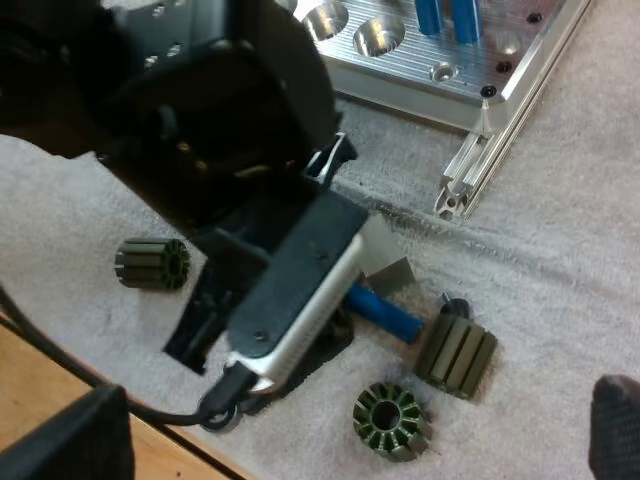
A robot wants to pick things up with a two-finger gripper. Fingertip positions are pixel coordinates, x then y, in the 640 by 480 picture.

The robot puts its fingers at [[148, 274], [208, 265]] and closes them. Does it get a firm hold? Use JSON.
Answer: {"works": false, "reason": "finger_hits_object"}

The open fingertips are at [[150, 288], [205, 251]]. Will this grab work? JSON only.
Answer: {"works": false, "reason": "finger_hits_object"}

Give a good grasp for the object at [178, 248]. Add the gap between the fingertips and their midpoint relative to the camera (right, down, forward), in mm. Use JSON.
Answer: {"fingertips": [[138, 304], [180, 234]], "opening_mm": 65, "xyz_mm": [-134, 15, 489]}

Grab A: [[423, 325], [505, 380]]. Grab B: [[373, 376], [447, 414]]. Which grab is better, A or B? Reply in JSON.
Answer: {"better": "A", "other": "slips"}

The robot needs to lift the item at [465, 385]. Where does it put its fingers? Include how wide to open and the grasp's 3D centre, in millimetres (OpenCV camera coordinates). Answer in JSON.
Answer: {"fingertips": [[413, 341], [505, 383]], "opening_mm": 62, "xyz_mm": [82, 71, 385]}

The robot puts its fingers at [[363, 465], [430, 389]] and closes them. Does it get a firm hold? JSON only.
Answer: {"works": true}

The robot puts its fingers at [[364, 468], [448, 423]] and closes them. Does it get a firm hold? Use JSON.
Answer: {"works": true}

